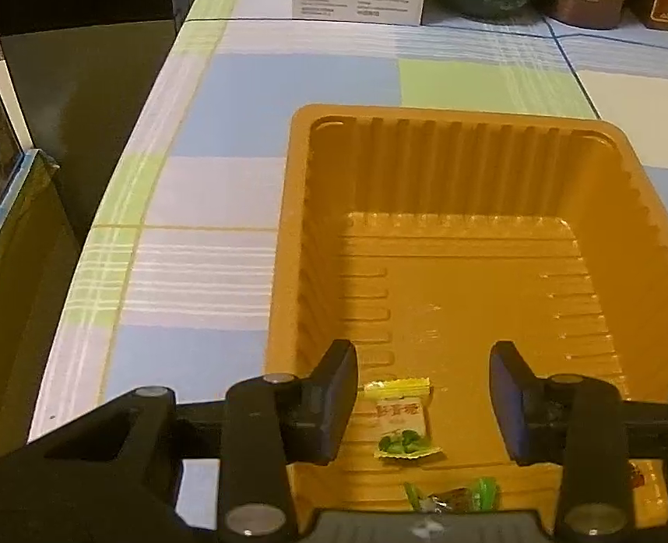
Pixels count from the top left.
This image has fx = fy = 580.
Camera distance of the point at (453, 168)? A rough figure will do.

Its depth is about 35 centimeters.

Camera distance of the point at (234, 154)? A rough figure will do.

Its depth is about 41 centimeters.

Camera distance of the point at (54, 315)? A rough figure will do.

Its depth is about 93 centimeters.

Camera distance of the point at (100, 192)? A rough figure will do.

Its depth is about 99 centimeters.

